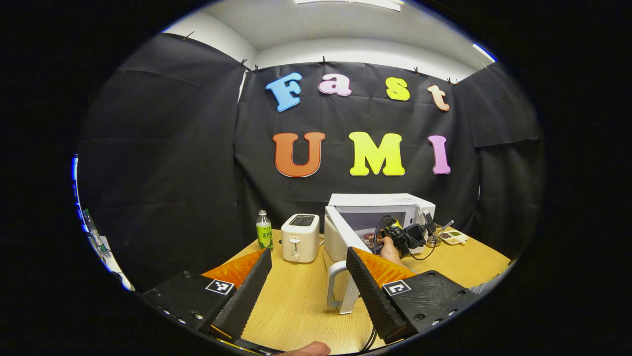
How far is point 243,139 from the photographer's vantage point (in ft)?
3.117

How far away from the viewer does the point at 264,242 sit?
0.560 metres

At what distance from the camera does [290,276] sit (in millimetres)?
425

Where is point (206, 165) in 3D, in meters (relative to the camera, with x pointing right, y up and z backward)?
(-0.599, 0.095, -0.728)

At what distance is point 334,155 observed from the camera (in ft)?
3.010

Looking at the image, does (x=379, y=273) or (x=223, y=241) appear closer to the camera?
(x=379, y=273)

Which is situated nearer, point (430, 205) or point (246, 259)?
point (246, 259)

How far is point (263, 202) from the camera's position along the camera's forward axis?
97.5 cm

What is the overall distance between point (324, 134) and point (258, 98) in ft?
1.901

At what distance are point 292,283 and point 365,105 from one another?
1.115 m

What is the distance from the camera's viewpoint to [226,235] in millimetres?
827

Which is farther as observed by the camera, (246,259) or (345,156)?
(345,156)

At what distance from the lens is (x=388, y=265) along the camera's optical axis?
0.334 ft

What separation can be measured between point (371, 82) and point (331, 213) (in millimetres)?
1055

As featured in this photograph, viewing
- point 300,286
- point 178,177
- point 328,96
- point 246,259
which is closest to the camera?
point 246,259

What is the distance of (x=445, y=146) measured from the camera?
2.562 feet

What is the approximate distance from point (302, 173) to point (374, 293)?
882mm

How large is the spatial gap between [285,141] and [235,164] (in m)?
0.377

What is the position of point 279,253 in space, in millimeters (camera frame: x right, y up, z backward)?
(-145, -342, -578)

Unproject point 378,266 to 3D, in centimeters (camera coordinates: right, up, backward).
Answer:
(5.3, -8.0, -10.3)

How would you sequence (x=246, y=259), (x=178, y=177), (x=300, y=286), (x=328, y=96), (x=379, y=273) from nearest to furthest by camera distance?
1. (x=379, y=273)
2. (x=246, y=259)
3. (x=300, y=286)
4. (x=178, y=177)
5. (x=328, y=96)

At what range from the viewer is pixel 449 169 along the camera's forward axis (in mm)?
774

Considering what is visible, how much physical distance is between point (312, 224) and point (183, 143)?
2.538ft
